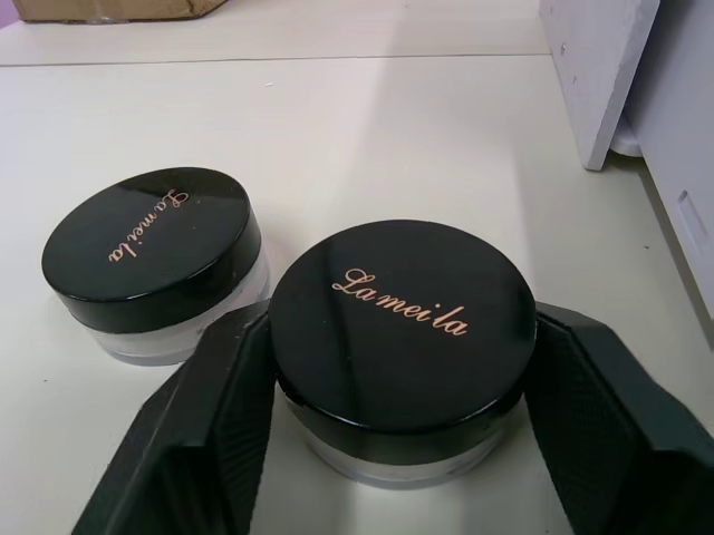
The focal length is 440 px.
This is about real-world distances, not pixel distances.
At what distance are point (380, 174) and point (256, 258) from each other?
0.256 feet

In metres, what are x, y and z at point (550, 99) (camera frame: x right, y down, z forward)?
(0.091, -0.079, 0.201)

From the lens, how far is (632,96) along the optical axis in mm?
144

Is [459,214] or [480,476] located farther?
[459,214]

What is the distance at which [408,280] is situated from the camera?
0.286 feet

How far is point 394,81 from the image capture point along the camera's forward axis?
0.229 meters

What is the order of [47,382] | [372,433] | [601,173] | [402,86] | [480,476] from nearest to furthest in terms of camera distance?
[372,433], [480,476], [47,382], [601,173], [402,86]

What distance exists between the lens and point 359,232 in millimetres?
98

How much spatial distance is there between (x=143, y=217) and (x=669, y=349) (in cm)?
13.6

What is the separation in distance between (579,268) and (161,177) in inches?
4.89

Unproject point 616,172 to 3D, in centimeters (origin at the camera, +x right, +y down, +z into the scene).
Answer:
(9.6, -3.5, 15.8)

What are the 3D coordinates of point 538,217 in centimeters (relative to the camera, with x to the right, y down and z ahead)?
(6.2, -1.7, 14.8)

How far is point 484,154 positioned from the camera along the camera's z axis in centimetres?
17.6

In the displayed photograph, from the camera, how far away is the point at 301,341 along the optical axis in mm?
79

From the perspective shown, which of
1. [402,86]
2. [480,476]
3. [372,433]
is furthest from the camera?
[402,86]

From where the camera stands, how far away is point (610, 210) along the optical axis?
0.146 m

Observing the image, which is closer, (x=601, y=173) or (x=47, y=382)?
(x=47, y=382)

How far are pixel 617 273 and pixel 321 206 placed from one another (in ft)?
0.324

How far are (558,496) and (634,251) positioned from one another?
84 mm

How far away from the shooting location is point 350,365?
75 millimetres

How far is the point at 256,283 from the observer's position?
11.5cm

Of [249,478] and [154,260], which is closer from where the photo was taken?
[249,478]

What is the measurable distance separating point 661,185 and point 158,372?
5.89 inches
